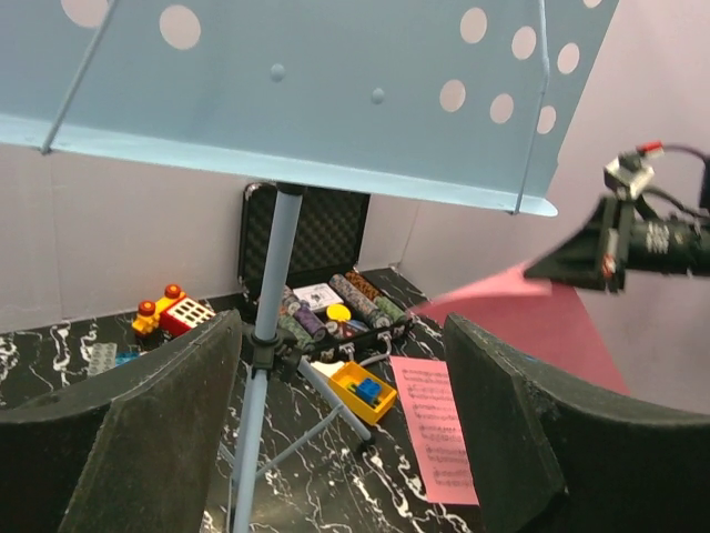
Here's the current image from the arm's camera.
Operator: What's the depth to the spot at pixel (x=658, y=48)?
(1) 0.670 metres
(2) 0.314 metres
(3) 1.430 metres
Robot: 1
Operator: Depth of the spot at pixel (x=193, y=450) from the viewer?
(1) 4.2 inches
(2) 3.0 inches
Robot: 1
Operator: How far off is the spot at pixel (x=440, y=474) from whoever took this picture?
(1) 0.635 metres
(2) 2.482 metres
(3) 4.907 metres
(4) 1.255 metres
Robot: 1
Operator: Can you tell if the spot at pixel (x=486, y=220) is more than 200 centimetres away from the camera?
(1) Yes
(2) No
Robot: 2
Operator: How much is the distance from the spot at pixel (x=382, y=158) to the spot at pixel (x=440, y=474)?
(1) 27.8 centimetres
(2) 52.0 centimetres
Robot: 2
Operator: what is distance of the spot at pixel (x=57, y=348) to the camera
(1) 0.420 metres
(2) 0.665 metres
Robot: 2
